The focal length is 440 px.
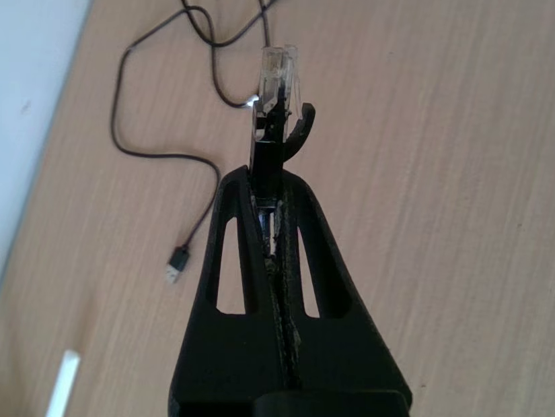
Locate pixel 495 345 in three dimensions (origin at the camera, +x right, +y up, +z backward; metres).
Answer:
(0.131, -0.083, -0.287)

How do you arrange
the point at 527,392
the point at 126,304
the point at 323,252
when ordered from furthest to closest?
the point at 126,304 > the point at 527,392 > the point at 323,252

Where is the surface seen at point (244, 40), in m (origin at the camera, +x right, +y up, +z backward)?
(-0.029, 0.144, -0.372)

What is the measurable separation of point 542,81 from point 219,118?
0.744 ft

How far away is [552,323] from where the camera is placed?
0.281 meters

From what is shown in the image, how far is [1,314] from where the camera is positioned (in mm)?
395

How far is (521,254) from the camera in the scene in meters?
0.291

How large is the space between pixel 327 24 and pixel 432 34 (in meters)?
0.078

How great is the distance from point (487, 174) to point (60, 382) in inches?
14.21

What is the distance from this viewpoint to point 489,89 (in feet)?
1.021

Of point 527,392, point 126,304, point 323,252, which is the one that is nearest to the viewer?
point 323,252

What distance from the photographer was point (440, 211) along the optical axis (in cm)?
30.8

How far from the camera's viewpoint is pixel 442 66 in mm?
322

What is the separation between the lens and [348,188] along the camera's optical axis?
12.86 inches

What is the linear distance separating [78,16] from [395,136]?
33.2 cm

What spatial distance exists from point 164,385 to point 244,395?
304 millimetres

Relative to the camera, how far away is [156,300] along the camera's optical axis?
1.161 feet

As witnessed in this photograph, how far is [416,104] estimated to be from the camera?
0.323 m

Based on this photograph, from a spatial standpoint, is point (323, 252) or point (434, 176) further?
point (434, 176)

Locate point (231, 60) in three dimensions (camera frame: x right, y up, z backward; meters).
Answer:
(-0.041, 0.126, -0.372)

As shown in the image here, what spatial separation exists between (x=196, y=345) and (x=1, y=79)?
0.392m

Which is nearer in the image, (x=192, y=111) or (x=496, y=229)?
(x=496, y=229)
